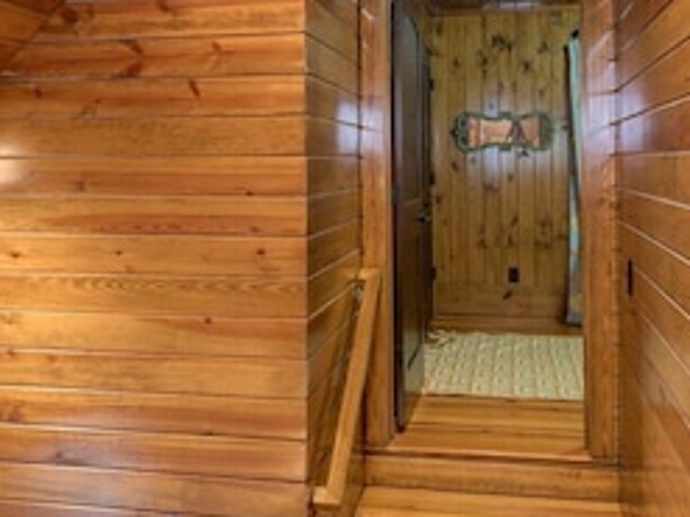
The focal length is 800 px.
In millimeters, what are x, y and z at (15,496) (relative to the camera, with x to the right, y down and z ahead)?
(-1032, 725, 2606)

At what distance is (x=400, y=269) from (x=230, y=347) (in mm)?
1181

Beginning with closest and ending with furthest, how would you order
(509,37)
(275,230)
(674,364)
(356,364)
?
(674,364) < (275,230) < (356,364) < (509,37)

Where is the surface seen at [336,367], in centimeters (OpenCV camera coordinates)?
(-3, 36, 284)

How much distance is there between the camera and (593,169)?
301 cm

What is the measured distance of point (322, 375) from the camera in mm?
2624

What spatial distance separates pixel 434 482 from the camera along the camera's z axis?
10.6 ft

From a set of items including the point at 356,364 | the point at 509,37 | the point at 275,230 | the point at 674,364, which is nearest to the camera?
the point at 674,364

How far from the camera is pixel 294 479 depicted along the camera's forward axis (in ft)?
7.90

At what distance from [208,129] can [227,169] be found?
130mm

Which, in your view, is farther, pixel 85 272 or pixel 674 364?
pixel 85 272

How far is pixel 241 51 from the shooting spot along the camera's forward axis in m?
2.27

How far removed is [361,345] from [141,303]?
84 centimetres

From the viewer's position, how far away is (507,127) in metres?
5.69

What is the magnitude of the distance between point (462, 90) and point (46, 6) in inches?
154

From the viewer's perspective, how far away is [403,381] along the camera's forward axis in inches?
139

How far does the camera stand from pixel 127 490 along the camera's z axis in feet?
8.26

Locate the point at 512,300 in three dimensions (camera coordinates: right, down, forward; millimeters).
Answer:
(1177, 264, 5790)

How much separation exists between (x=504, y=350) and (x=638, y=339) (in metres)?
2.58

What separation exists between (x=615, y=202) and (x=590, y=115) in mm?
336

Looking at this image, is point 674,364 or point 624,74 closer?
point 674,364

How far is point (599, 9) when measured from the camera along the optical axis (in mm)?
2852
